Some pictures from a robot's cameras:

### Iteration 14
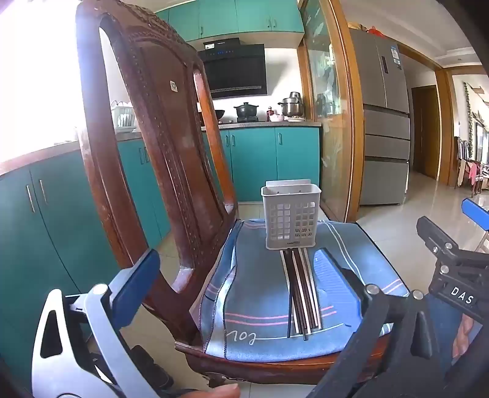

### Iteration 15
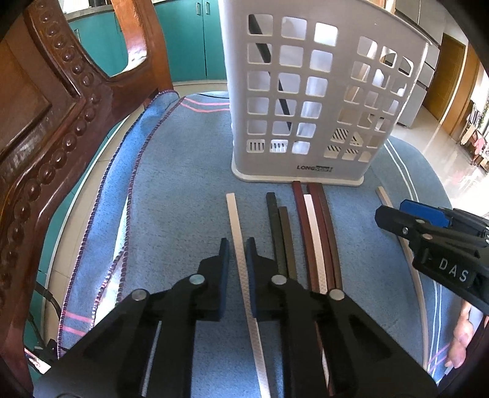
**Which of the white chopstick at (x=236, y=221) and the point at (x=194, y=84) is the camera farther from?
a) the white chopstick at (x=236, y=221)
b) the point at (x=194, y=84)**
b

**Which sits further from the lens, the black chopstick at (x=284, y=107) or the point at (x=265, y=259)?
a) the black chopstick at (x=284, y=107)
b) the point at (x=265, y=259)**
a

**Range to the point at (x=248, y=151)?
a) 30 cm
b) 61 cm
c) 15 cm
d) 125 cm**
c

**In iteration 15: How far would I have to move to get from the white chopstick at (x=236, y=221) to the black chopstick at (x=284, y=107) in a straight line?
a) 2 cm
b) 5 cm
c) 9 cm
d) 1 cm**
c

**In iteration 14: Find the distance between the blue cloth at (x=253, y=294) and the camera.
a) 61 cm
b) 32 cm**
b

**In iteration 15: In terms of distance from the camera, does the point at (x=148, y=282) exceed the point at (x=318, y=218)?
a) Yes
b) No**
b

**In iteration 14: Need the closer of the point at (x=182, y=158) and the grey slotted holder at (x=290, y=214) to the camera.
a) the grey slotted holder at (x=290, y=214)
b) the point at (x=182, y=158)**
b

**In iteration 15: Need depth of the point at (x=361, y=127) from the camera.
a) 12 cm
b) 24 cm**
a

